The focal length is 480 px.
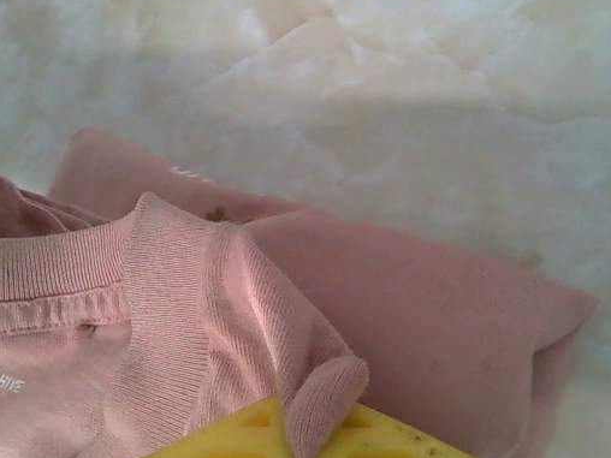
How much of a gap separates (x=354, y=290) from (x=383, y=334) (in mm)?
17

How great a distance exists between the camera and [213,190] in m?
0.210

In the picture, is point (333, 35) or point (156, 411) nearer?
point (156, 411)

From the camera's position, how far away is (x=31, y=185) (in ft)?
0.953

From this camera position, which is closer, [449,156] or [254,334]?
[254,334]

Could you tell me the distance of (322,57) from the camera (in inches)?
7.80

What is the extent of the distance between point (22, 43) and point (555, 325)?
36.2 centimetres

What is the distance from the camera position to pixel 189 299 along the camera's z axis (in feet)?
0.337

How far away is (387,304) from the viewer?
0.457 ft

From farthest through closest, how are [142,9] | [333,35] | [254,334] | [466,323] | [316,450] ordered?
[142,9] → [333,35] → [466,323] → [254,334] → [316,450]

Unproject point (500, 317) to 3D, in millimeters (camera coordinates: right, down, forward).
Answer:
(55, 25, 131)

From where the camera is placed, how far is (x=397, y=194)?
0.172 m

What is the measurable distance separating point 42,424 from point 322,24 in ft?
0.576

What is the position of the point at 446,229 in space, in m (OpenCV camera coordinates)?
(0.048, 0.000, 0.161)

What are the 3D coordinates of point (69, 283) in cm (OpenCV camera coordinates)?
(-5.8, 1.3, 11.6)

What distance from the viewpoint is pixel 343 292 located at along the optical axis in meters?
0.144

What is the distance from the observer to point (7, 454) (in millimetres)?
119

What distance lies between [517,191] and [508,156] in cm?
1.2

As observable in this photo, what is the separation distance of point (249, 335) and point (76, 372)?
5.2 centimetres

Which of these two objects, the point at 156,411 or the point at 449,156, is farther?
the point at 449,156

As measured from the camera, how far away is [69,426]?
11.4 cm

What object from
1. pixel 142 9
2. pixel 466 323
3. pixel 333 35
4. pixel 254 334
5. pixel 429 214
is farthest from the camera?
pixel 142 9

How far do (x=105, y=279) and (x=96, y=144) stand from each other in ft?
0.554
